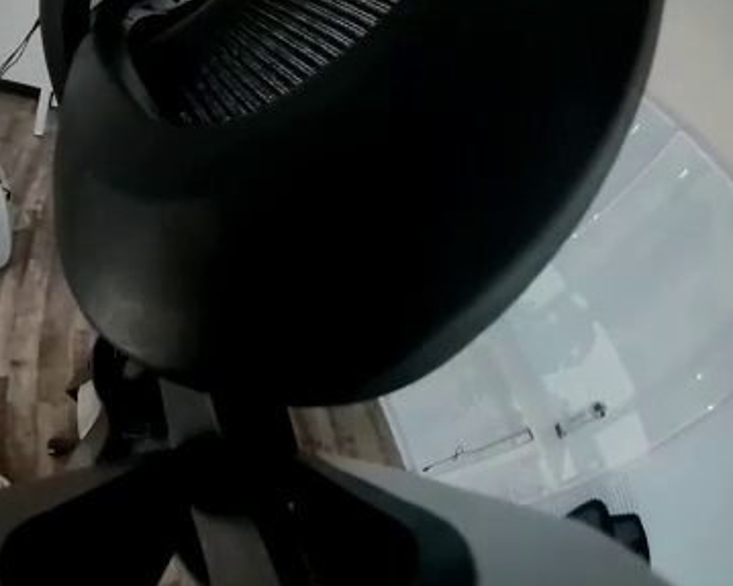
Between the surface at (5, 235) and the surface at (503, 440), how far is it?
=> About 2.481 m.
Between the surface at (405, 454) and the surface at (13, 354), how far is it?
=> About 2.138 m.
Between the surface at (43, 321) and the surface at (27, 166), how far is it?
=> About 1.014 m.
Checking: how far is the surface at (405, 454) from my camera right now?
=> Depth: 1.934 m.
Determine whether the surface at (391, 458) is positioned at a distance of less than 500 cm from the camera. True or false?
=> true
